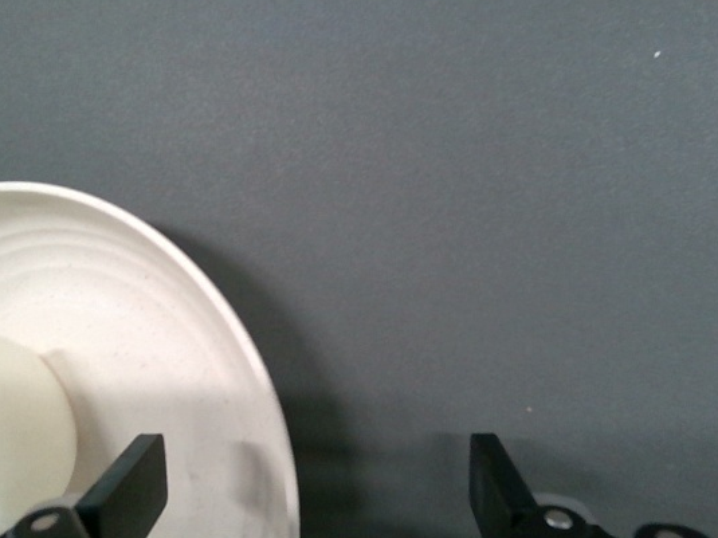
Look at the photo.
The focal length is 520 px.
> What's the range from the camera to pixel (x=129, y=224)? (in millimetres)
Pixel (x=129, y=224) sits about 152 millimetres away.
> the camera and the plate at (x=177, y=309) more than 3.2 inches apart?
Yep.
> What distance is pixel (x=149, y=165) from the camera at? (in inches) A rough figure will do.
It's 7 inches away.
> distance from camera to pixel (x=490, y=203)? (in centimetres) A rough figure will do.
Pixel (x=490, y=203) sits about 16 centimetres away.
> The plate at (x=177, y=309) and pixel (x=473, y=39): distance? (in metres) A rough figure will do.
Roughly 0.13 metres.
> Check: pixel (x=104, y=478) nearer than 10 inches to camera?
Yep.
